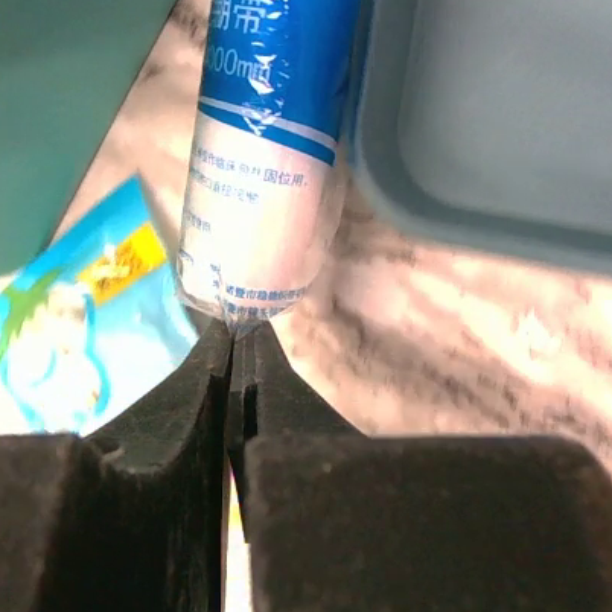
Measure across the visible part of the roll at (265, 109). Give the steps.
Actual size ≈ 3.0 cm
Edge pixels: (198, 101), (342, 120)
Size in the image = √((342 - 198)² + (120 - 101)²) = 145 px
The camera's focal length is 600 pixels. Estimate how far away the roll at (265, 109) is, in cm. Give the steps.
Depth = focal length · actual size / size in the image = 600 · 3.0 / 145 = 12.4 cm
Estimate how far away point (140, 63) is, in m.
0.177
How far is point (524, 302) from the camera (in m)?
0.147
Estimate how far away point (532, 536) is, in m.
0.031
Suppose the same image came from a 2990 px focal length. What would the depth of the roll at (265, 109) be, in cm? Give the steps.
Depth = focal length · actual size / size in the image = 2990 · 3.0 / 145 = 61.9 cm
